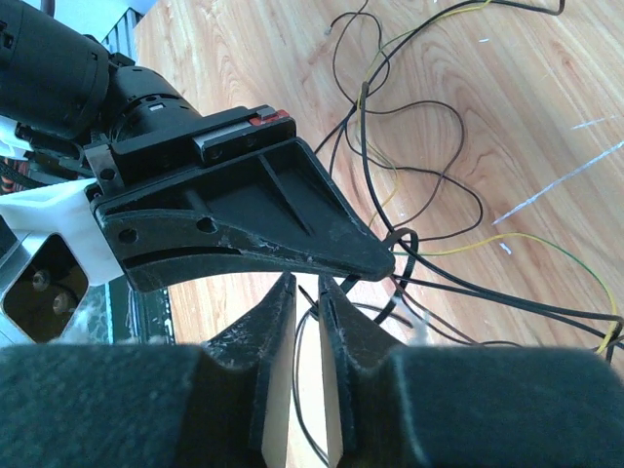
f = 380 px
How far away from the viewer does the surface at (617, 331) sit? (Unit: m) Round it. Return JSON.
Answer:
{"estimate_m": 0.22}
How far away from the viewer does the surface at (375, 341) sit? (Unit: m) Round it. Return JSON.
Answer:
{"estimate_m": 0.08}
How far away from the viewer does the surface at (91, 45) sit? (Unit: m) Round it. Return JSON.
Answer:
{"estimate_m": 0.20}
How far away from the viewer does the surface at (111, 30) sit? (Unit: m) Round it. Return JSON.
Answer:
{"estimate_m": 0.69}
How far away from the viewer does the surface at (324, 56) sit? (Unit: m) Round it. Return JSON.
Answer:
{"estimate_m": 0.39}
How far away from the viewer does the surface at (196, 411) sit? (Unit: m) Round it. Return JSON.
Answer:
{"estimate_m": 0.03}
